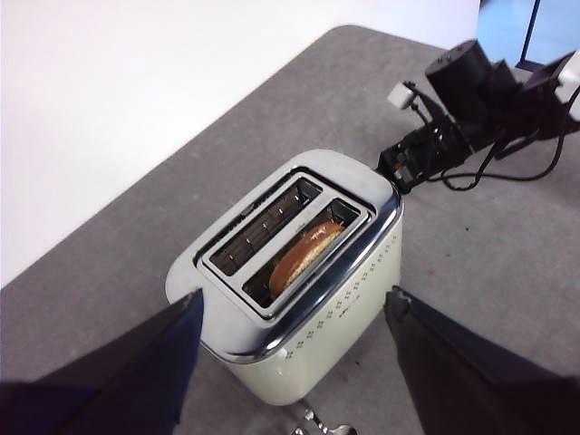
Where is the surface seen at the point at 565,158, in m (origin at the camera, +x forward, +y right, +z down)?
(0.631, 0.409, -0.092)

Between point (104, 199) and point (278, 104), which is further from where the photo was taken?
point (278, 104)

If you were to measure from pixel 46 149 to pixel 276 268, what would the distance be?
46.3 centimetres

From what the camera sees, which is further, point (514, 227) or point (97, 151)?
point (97, 151)

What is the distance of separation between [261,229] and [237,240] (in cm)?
3.2

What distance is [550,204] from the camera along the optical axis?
0.587m

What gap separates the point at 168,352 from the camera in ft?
0.331

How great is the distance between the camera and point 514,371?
0.263 feet

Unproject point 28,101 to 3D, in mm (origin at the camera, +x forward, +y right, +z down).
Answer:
(586, -381, -166)

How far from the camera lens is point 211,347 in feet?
1.199

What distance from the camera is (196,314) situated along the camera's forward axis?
0.118 meters

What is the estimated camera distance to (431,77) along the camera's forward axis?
0.483 metres

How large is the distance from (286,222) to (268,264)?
81 millimetres

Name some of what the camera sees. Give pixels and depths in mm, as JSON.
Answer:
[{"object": "toaster", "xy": [353, 300], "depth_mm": 423}]

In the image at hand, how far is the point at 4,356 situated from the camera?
2.002ft

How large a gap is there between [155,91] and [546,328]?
68.7cm

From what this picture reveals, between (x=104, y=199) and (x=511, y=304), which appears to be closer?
(x=511, y=304)

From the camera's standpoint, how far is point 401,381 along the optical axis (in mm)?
483
